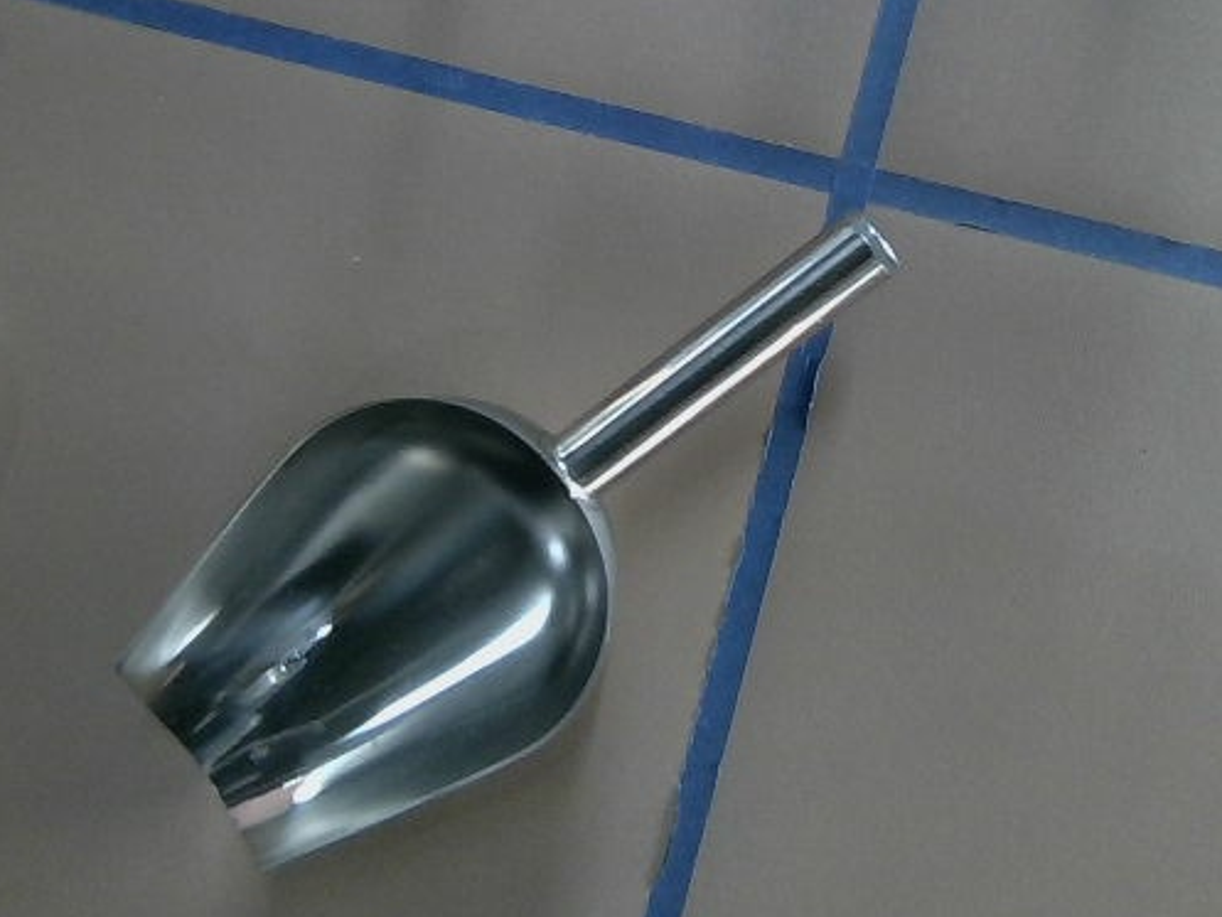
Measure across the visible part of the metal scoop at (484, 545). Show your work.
Physical size ≈ 22.9 cm
Edge pixels: (197, 759), (888, 246)
Size in pixels = √((888 − 197)² + (759 − 246)²) = 861 px
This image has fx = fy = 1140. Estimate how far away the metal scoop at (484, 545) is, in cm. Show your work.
Depth = focal length × physical size ÷ size in pixels = 1140 × 22.9 ÷ 861 = 30.3 cm
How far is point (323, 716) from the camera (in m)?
0.303
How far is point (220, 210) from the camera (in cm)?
33.4
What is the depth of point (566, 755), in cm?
32.3
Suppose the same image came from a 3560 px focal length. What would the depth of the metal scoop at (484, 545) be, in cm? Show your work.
Depth = focal length × physical size ÷ size in pixels = 3560 × 22.9 ÷ 861 = 94.7 cm
